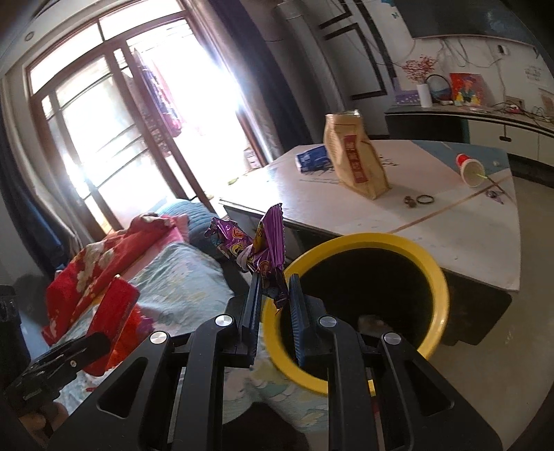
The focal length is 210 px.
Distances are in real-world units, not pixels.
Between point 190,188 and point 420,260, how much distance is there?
185.3cm

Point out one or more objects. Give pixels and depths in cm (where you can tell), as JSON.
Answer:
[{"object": "bright window", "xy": [114, 121]}, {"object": "tipped red paper cup", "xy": [469, 168]}, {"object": "blue packet", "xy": [312, 157], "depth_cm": 94.0}, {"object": "upright brown paper bag", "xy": [355, 155], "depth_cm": 52.3}, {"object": "red flowered cloth", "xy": [100, 256], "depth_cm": 64.4}, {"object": "small black ring", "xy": [425, 199]}]

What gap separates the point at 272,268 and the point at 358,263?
0.29 meters

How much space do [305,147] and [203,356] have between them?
55.59 inches

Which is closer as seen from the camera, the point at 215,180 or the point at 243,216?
the point at 243,216

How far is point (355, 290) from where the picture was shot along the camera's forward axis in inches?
15.62

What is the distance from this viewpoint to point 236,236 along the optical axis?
0.14m

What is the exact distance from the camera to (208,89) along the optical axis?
6.647 ft

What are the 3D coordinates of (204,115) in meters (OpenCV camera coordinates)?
(-0.845, -1.346, 2.186)

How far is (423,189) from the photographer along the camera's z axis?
501mm

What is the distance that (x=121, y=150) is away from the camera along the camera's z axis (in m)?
1.34

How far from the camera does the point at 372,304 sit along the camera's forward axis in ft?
1.31

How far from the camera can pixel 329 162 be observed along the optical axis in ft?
3.02

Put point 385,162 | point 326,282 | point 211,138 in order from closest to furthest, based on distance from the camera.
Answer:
point 326,282 → point 385,162 → point 211,138

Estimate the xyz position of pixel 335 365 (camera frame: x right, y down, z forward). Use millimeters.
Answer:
(19, 44, 56)

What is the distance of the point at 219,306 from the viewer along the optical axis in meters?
0.30

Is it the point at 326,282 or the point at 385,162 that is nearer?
the point at 326,282

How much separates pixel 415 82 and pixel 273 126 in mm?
1355
